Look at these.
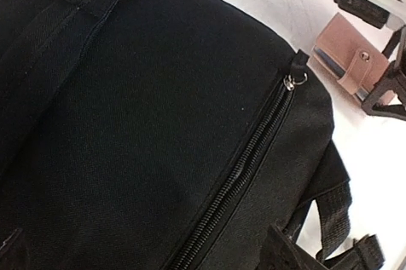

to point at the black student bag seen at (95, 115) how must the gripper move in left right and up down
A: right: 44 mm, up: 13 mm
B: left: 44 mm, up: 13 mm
B
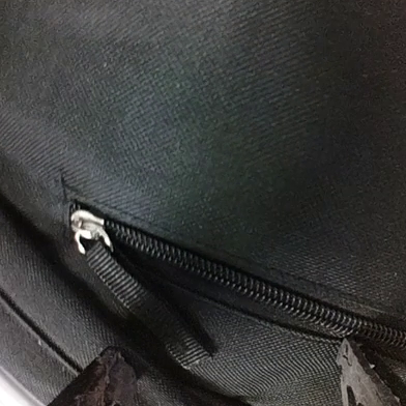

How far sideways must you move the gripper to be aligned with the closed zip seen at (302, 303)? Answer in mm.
right: 13 mm
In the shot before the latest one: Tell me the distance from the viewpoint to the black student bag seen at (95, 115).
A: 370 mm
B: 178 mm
B
